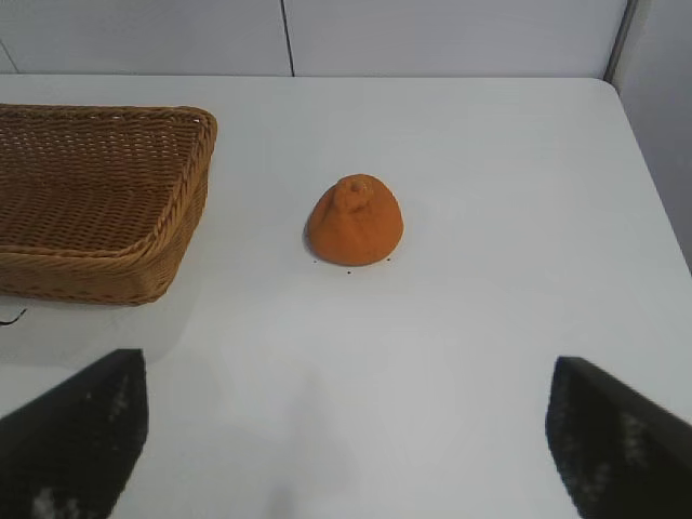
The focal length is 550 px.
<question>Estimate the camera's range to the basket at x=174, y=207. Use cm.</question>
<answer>~42 cm</answer>
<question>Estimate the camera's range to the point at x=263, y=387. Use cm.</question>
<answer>~39 cm</answer>
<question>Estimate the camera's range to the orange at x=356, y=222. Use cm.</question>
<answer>~44 cm</answer>
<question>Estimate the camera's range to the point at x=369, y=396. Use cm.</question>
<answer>~38 cm</answer>
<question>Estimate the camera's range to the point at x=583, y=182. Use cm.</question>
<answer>~55 cm</answer>
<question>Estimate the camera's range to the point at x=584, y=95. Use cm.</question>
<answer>~66 cm</answer>
